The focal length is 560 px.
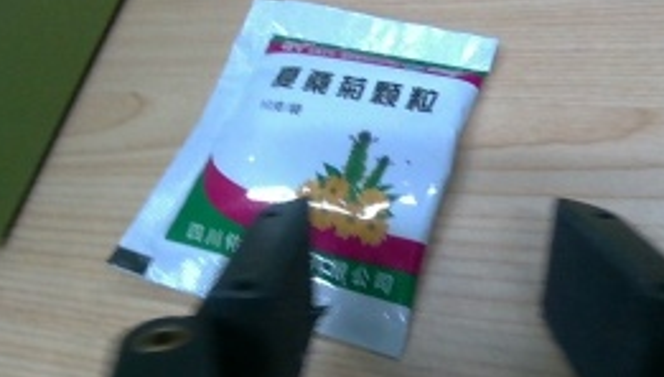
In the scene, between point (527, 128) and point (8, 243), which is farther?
point (8, 243)

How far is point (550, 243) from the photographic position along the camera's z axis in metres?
0.088

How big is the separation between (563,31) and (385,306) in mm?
86

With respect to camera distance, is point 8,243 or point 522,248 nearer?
point 522,248

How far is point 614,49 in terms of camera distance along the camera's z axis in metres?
0.133

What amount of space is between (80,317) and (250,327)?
80 mm

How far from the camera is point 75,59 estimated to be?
172 millimetres

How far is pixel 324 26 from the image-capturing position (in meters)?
0.154

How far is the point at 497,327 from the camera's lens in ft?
0.349

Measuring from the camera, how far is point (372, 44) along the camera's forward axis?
0.484ft

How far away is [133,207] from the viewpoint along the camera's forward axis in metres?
0.147

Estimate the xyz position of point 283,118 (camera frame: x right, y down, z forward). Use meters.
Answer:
(-0.012, -0.017, 0.139)

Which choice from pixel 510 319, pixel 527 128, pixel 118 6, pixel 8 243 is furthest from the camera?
pixel 118 6

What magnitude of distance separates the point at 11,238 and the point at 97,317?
0.131 feet

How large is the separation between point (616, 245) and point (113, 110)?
0.143 m

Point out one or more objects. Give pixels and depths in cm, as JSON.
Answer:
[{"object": "sachet", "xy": [314, 174], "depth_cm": 12.8}]

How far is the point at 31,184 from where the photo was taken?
0.161 m

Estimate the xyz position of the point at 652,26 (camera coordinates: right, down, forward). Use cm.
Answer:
(8.0, -4.0, 13.4)
